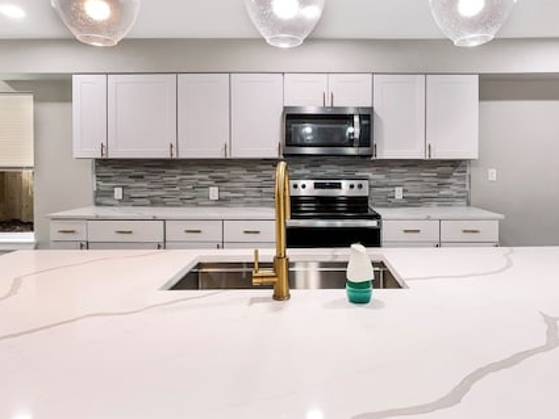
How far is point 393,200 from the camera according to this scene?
4.21 metres

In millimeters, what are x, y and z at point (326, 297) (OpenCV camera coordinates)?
(124, 229, 1241)

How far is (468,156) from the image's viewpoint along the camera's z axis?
3.85m

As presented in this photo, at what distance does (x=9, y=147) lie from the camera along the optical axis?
4548mm

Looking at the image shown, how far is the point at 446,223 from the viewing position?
140 inches

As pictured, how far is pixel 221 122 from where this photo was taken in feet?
12.8

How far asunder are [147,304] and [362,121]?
114 inches

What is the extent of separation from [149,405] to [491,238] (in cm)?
337

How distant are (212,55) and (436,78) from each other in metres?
1.80

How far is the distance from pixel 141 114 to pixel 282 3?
2.65m

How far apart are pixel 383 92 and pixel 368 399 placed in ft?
11.4

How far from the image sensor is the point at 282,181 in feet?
4.32

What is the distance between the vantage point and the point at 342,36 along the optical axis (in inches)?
150

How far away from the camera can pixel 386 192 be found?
421cm

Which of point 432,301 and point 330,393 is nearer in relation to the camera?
point 330,393

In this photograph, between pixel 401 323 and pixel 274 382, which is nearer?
pixel 274 382

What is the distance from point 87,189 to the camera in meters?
4.39

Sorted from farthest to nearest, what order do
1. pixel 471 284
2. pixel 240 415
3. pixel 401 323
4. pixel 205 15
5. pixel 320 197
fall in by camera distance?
pixel 320 197
pixel 205 15
pixel 471 284
pixel 401 323
pixel 240 415

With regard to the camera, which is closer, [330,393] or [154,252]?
[330,393]

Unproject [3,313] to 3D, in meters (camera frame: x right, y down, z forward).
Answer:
(-0.63, 0.24, 1.12)

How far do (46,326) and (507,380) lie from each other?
0.89 metres

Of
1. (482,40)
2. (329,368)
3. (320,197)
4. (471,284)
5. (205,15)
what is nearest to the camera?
(329,368)

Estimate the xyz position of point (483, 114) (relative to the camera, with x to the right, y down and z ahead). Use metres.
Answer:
(1.81, -0.84, 4.26)
